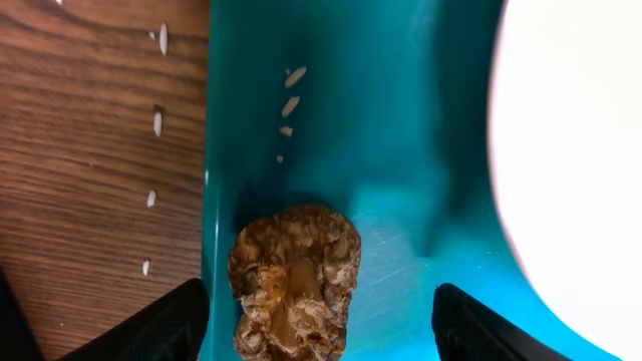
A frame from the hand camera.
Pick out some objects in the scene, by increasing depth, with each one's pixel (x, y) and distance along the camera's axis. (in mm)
white plate: [566, 99], 79 mm
brown crinkled object: [293, 272], 86 mm
white rice grain: [163, 35], 88 mm
white rice grain: [295, 76], 88 mm
blue tray: [372, 111], 91 mm
white rice grain: [291, 104], 91 mm
white rice grain: [157, 118], 97 mm

